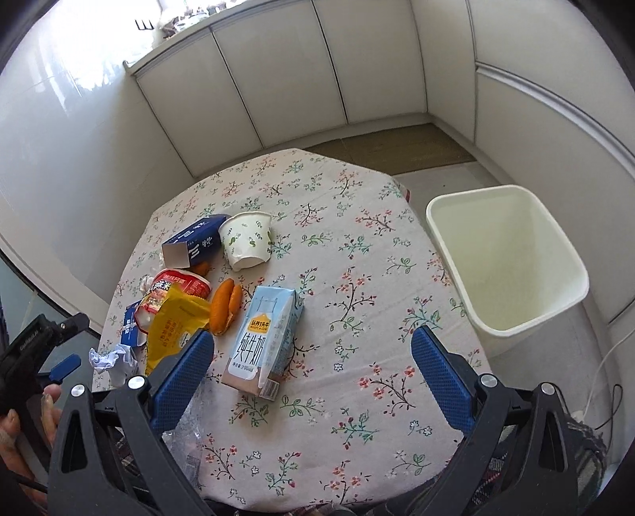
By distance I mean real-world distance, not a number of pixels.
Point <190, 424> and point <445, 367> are 28.8 centimeters apart.
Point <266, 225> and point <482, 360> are 33.4 centimeters apart.
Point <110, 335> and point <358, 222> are 56.3 centimeters apart.
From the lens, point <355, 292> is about 27.3 centimeters away.
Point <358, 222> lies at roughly 34.0 centimeters from the camera.
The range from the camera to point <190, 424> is 21.9 centimeters.
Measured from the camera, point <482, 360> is 17.5 centimeters away.
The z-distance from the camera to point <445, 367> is 7.3 centimeters.
